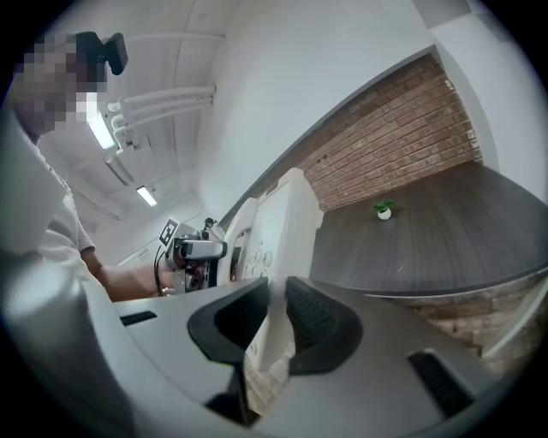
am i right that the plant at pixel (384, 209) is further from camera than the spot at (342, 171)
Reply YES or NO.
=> NO
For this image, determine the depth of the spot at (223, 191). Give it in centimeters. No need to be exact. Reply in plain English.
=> From the viewpoint of this photo, the spot at (223, 191) is 241 centimeters away.
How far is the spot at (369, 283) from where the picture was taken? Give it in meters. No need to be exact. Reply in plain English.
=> The spot at (369, 283) is at a depth of 0.31 meters.
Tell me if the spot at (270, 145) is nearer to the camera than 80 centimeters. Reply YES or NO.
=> NO
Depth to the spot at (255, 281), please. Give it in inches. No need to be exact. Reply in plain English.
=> The estimated depth of the spot at (255, 281) from the camera is 4 inches.
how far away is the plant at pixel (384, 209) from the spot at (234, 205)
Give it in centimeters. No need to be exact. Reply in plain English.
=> Measured point to point, the spot at (234, 205) and the plant at pixel (384, 209) are 237 centimeters apart.
